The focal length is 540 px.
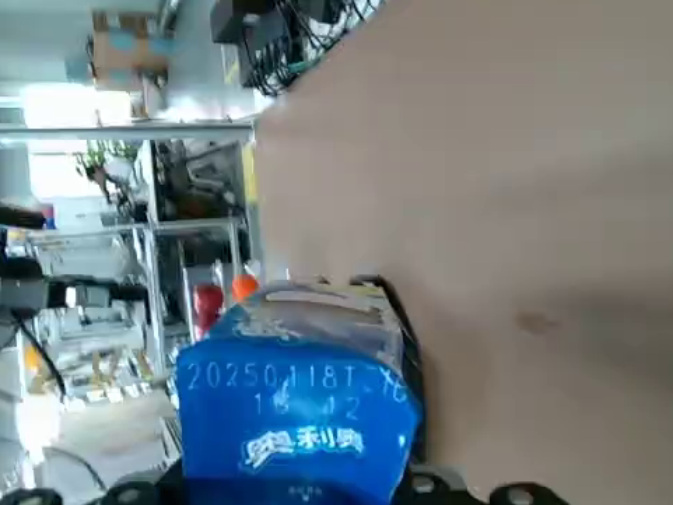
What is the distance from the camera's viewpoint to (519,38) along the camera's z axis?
59.2cm

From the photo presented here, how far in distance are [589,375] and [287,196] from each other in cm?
89.5

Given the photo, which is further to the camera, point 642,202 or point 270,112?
point 270,112

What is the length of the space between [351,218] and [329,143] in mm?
171

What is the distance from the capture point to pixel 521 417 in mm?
648

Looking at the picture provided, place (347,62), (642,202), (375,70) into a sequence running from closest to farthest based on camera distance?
(642,202), (375,70), (347,62)

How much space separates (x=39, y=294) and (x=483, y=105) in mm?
536

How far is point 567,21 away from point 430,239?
34.4cm

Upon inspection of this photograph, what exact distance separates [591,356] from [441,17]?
0.46 m

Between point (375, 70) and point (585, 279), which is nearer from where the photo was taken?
point (585, 279)

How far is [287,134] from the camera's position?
128.3 cm

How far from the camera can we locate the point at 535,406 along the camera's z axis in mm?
624

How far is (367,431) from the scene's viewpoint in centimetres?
10.6

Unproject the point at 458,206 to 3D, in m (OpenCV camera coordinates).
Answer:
(0.161, -0.062, 0.718)

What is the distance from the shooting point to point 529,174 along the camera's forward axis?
59.8cm

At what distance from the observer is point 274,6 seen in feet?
3.96

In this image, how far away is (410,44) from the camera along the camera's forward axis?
78.5cm

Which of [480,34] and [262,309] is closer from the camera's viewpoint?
[262,309]

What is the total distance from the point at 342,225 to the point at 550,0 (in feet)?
1.91

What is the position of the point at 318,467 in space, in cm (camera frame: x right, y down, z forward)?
(-0.4, 4.3, 10.9)

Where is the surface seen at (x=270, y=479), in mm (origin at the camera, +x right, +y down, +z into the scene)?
(-13, 46, 110)

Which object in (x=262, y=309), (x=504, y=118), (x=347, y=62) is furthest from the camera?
(x=347, y=62)

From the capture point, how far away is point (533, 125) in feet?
1.92
